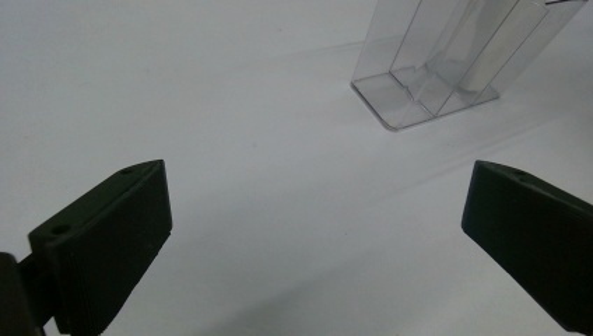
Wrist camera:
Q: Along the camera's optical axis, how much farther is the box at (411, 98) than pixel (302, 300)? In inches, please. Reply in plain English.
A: By about 2.1 inches.
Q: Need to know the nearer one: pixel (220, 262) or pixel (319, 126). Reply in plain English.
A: Going with pixel (220, 262).
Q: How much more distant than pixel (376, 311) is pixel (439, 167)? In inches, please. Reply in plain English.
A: My estimate is 2.3 inches.
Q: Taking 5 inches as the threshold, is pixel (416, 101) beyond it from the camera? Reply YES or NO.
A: YES
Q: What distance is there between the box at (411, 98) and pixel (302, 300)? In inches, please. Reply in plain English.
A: It comes to 5.6 inches.
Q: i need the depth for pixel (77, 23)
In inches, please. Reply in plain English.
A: The depth is 9.6 inches.
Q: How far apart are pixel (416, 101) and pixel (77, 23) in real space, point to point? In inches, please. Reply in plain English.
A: Estimated: 10.7 inches.
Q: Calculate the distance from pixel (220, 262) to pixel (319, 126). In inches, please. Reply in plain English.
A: Approximately 4.4 inches.
